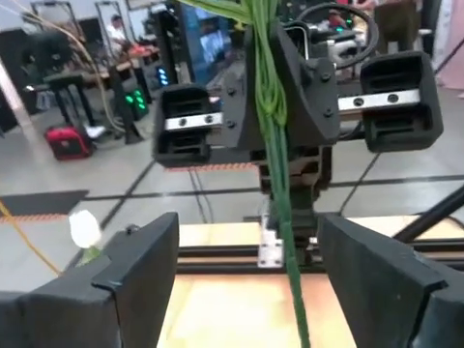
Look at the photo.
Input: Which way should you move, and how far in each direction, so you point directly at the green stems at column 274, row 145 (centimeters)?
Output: right by 1.7cm and up by 1.4cm
